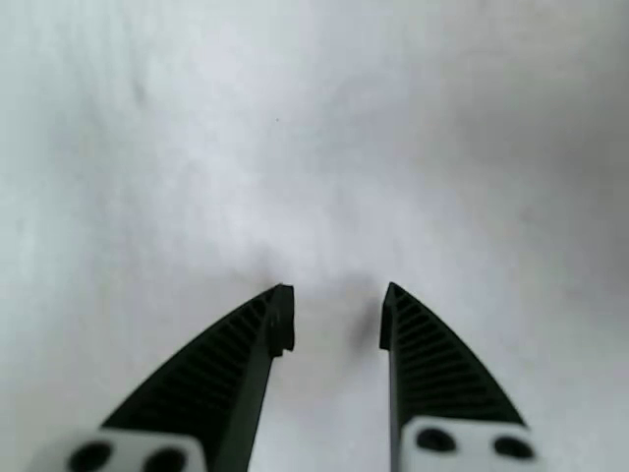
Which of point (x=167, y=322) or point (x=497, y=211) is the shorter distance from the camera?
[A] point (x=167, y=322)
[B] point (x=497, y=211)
B
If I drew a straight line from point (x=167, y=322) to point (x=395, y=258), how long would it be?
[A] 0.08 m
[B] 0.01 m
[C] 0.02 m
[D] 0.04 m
A
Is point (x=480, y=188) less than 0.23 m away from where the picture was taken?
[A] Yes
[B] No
A
